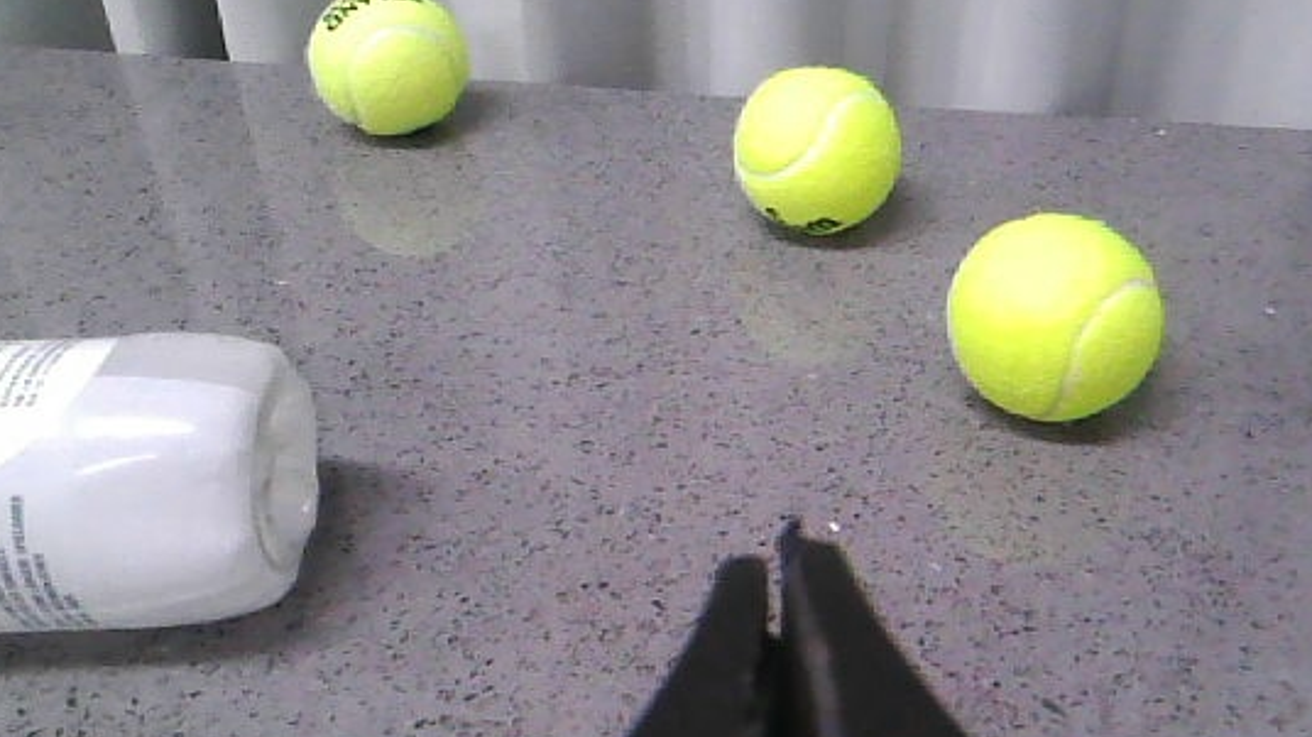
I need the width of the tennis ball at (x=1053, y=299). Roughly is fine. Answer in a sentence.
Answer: A gripper closing on the tennis ball at (x=1053, y=299) needs an opening of about 0.06 meters.
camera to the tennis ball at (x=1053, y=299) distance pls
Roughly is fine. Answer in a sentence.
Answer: The distance between the lens and the tennis ball at (x=1053, y=299) is 0.36 meters.
